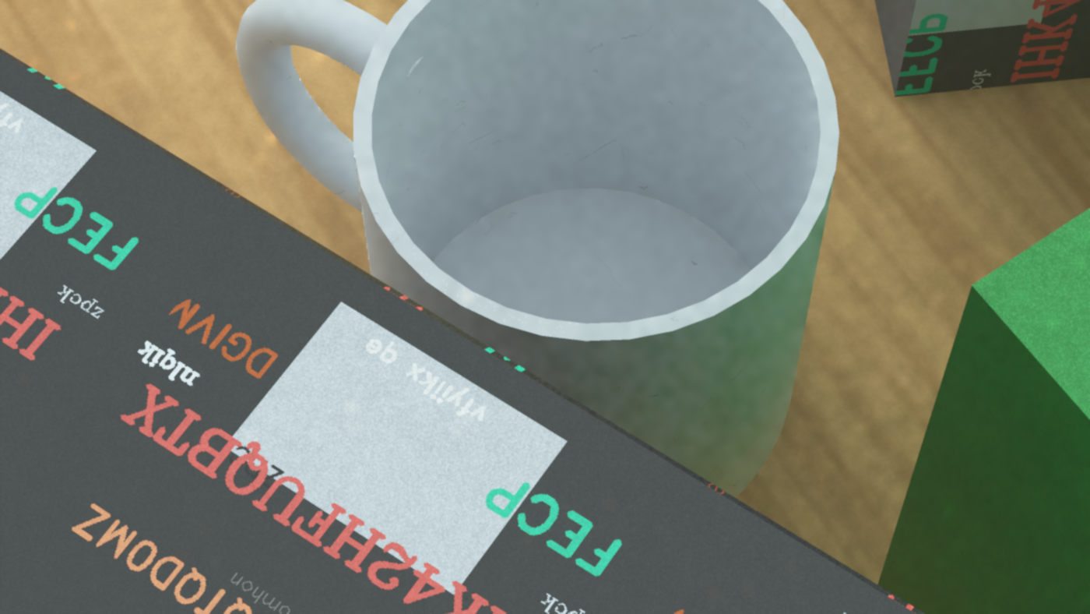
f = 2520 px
1. Estimate the camera's range to the mug near (585, 192).
501 mm
2. Between the spot at pixel (632, 241) and the spot at pixel (565, 368), which is at greater depth?
the spot at pixel (632, 241)
3. Depth comparison between the spot at pixel (798, 573) and the spot at pixel (406, 97): which is farther?
the spot at pixel (406, 97)
4. Estimate the real-world distance between the mug near (585, 192) and the spot at pixel (406, 97).
75 mm
5. Report the depth value at the spot at pixel (580, 86).
467 mm
6. Depth reading at the spot at pixel (682, 58)?
452 mm
7. Could you estimate how far the spot at pixel (151, 165) is from the camera?
267 mm
8. If you measured straight from the spot at pixel (151, 165) to the spot at pixel (632, 241) with a ruler, what would you get?
236 mm
